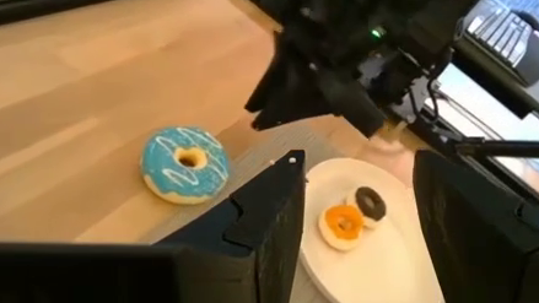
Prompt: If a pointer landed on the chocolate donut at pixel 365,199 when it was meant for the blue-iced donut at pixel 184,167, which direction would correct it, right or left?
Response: left

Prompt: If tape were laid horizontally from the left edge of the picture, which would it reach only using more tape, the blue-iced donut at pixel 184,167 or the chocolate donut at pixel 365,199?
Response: the chocolate donut

